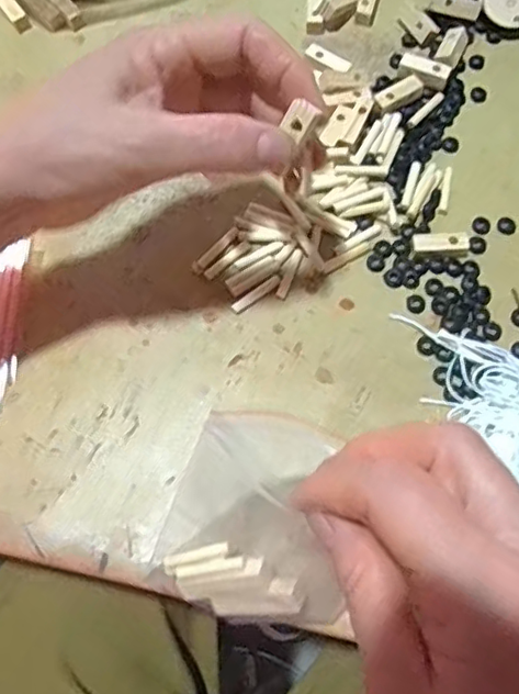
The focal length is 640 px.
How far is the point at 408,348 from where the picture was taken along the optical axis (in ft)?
1.101

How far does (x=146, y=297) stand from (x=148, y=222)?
0.048 m

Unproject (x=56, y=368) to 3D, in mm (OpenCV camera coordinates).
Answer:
(-107, 11, 338)

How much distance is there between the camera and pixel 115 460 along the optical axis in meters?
0.318

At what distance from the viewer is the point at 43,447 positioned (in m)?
0.322

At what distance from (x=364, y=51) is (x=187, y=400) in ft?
0.833

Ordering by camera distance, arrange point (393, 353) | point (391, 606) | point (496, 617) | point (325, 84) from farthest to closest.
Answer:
point (325, 84)
point (393, 353)
point (391, 606)
point (496, 617)

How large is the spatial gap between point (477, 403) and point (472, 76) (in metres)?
0.215

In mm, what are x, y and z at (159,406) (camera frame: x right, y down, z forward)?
(-51, 31, 328)

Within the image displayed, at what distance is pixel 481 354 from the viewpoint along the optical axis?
1.063 feet

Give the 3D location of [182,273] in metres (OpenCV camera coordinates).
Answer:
(-0.043, -0.041, 0.353)

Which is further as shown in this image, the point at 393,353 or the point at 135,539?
the point at 393,353

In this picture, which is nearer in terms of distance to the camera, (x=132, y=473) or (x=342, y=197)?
(x=132, y=473)

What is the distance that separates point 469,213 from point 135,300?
0.639 ft

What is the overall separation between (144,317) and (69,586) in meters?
0.199

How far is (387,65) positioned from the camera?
400 mm

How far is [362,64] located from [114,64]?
0.214 metres

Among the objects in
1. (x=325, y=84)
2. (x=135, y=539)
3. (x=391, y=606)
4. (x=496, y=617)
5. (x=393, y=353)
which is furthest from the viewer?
(x=325, y=84)

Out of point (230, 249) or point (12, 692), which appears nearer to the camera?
point (230, 249)

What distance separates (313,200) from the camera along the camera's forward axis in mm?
360

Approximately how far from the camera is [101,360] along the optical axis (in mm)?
338

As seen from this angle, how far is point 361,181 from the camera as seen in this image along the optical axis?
1.197 ft

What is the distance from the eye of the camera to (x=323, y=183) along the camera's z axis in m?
0.364
